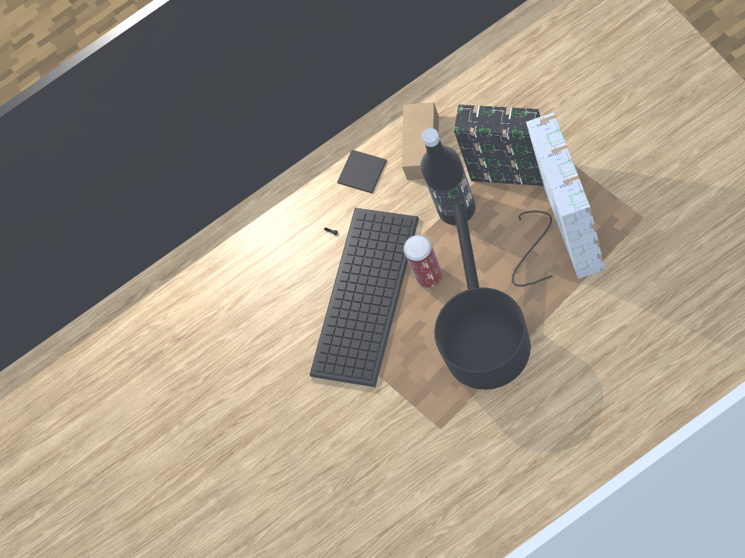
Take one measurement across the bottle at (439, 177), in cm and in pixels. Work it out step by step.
True size ≈ 7.2 cm
Endpoints: (426, 182), (463, 168)
Size in the image = √((463 − 426)² + (182 − 168)²) = 40 px
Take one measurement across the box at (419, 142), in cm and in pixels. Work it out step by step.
True size ≈ 15.1 cm
Endpoints: (419, 178), (421, 103)
Size in the image = √((421 − 419)² + (178 − 103)²) = 75 px
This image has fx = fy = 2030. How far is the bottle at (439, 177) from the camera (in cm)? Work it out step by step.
Distance from the camera = focal length × true size / size in the image = 2030 × 7.2 / 40 = 365.4 cm
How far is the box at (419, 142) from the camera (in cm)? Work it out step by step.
Distance from the camera = focal length × true size / size in the image = 2030 × 15.1 / 75 = 408.7 cm
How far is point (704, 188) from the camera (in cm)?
388.0
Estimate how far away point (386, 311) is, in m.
3.888
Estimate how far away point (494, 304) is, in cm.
383.8
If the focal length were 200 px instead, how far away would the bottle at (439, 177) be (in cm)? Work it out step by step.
Distance from the camera = focal length × true size / size in the image = 200 × 7.2 / 40 = 36.0 cm
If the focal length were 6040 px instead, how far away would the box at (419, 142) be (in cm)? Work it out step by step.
Distance from the camera = focal length × true size / size in the image = 6040 × 15.1 / 75 = 1216.1 cm
